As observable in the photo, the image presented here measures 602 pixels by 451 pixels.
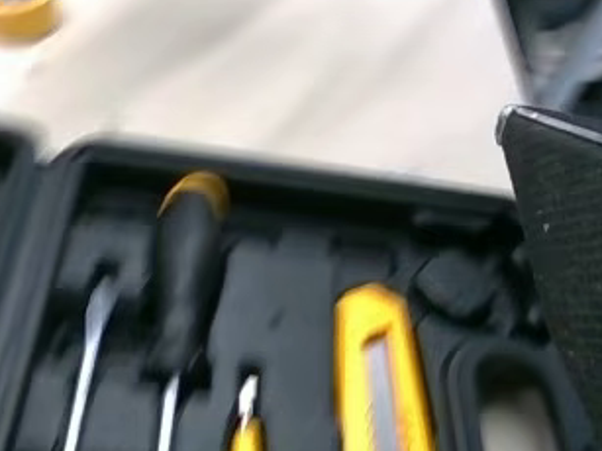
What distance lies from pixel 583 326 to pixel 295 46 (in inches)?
14.55

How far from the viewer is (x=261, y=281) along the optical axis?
28.4 cm

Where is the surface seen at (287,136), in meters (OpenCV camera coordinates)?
(-0.008, -0.044, 0.374)

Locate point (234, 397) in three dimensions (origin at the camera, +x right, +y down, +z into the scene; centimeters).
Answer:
(-2.2, 5.5, 25.1)

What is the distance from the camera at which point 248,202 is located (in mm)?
303

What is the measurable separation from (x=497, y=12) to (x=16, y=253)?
357 millimetres

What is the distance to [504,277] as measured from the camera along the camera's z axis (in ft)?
0.998

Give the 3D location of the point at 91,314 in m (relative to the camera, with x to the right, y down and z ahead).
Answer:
(-0.072, 0.030, 0.256)

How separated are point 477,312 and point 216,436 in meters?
0.112

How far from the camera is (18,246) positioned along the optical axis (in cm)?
27.1

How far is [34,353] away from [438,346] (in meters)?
0.142

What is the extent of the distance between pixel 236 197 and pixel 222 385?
0.263 ft

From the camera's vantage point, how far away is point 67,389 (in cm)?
23.5

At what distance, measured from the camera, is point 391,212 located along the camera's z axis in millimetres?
308

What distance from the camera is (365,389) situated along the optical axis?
263mm

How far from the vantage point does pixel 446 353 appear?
286 mm

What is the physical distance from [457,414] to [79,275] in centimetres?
13.8

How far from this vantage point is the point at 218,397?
0.817 ft
